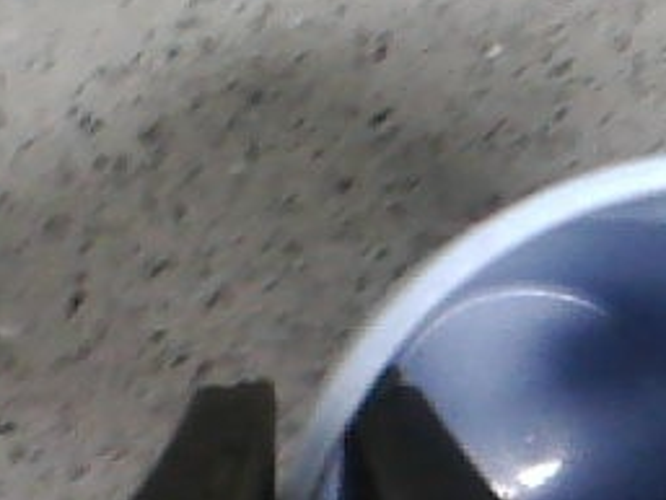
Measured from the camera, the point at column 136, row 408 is 0.205 meters away.
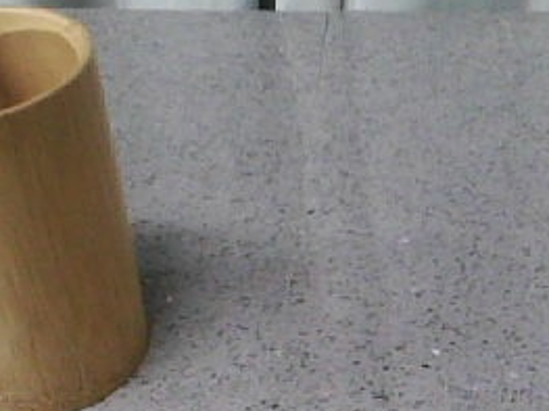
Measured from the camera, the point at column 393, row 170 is 0.507 meters away.
